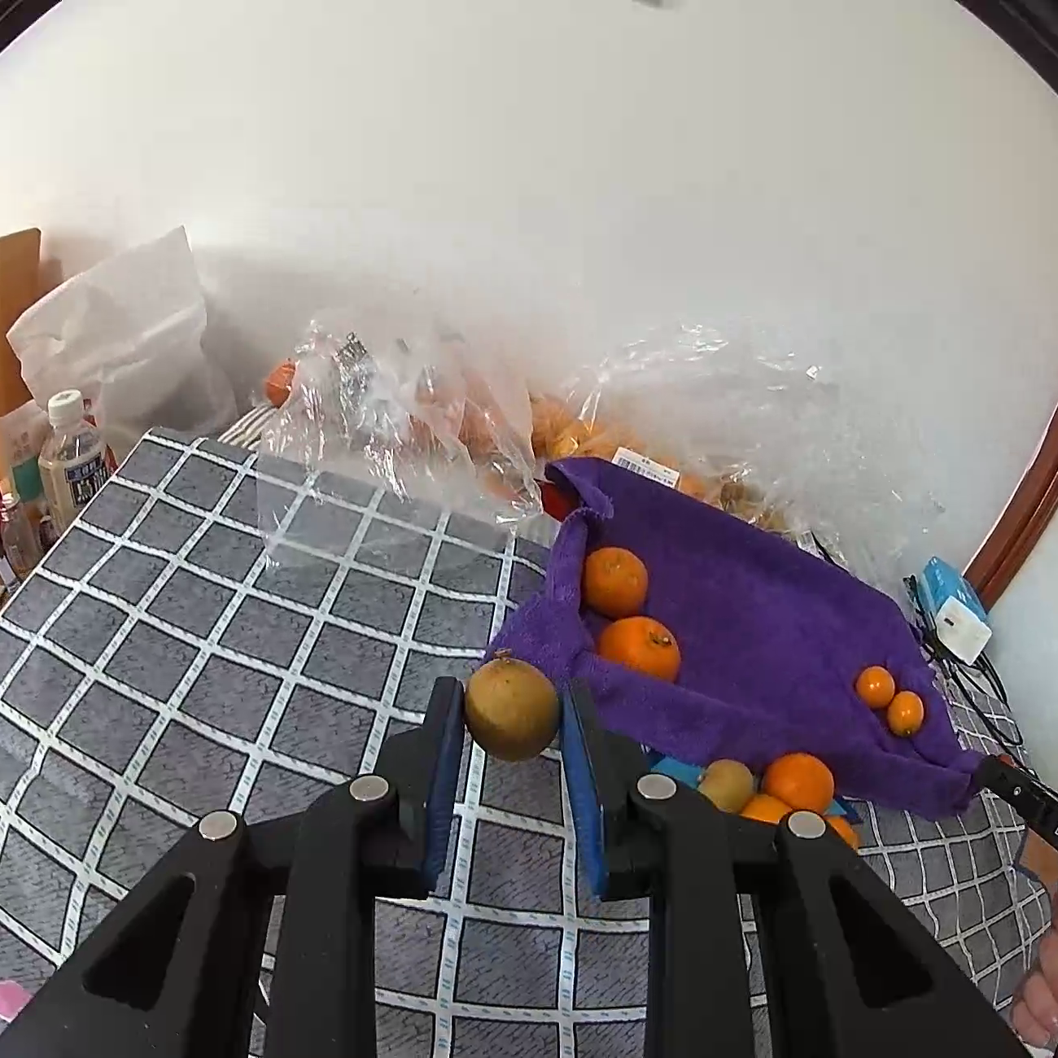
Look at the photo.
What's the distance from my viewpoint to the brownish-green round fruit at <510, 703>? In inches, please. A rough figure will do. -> It's about 4 inches away.
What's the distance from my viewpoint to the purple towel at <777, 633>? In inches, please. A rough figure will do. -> It's about 13 inches away.
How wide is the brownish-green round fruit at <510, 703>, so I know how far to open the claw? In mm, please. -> Just about 21 millimeters.
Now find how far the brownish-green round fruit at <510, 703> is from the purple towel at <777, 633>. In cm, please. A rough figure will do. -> My estimate is 29 centimeters.
